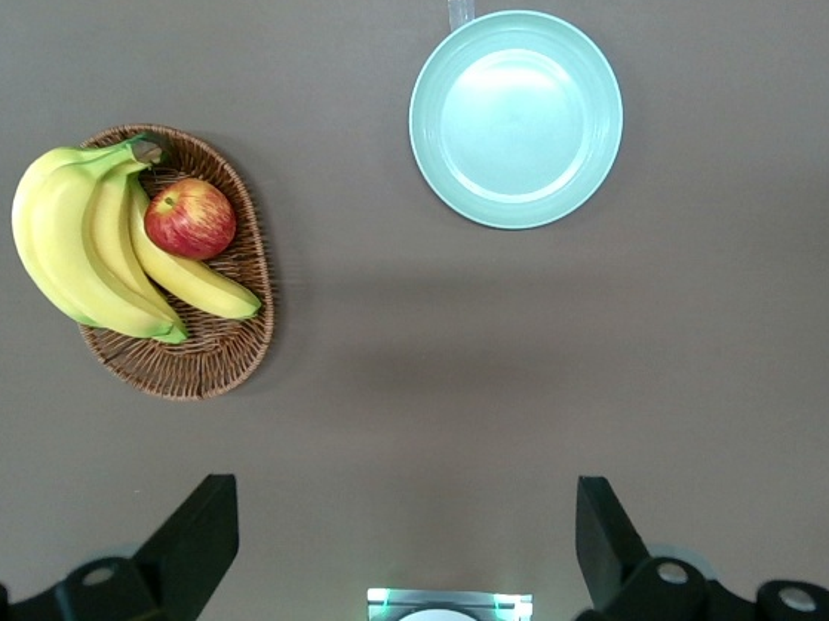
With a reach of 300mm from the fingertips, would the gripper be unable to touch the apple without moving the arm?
Yep
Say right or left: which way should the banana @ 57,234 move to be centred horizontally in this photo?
right
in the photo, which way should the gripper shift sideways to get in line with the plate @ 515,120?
right
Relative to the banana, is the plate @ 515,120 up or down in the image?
up
